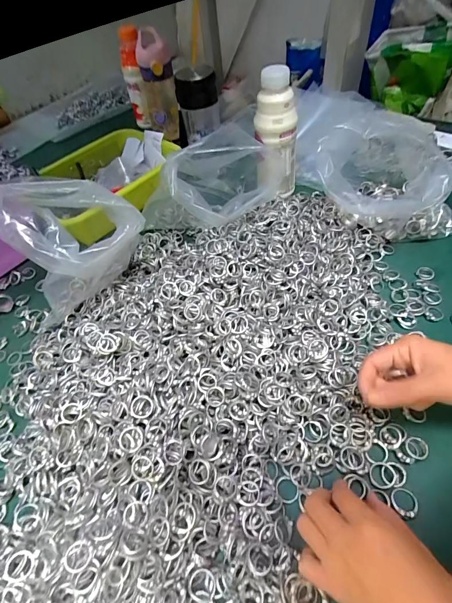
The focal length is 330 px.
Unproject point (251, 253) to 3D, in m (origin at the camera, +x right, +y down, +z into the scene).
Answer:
(0.034, -0.063, 0.439)

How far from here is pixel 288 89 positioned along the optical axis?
47.9cm

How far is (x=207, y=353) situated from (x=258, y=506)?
6.23 inches

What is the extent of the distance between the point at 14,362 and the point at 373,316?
18.29 inches

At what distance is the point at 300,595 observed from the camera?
260 mm

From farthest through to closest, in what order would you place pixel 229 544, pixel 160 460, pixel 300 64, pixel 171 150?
pixel 300 64
pixel 171 150
pixel 160 460
pixel 229 544

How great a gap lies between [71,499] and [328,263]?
1.312ft

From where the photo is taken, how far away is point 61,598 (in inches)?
10.42

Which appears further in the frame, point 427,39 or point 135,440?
point 427,39

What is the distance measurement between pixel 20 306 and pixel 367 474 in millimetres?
499

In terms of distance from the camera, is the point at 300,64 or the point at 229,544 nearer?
the point at 229,544

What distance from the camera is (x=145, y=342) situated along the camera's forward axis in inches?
15.12

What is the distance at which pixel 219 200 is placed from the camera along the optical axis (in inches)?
23.91

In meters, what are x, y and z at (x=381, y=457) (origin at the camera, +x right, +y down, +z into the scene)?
(0.149, 0.150, 0.319)

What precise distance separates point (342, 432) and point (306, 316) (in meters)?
0.129

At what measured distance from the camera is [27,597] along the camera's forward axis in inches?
10.25

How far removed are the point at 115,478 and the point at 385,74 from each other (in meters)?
1.780

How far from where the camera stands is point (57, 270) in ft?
1.267

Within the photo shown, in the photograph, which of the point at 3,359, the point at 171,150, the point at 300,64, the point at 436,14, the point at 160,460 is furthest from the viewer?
the point at 300,64

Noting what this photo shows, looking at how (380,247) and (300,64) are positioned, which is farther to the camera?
(300,64)

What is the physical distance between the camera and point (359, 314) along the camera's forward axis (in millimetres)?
406

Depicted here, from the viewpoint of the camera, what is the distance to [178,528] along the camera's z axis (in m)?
0.272

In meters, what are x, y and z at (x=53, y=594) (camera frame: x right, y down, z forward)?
(-0.135, 0.229, 0.261)
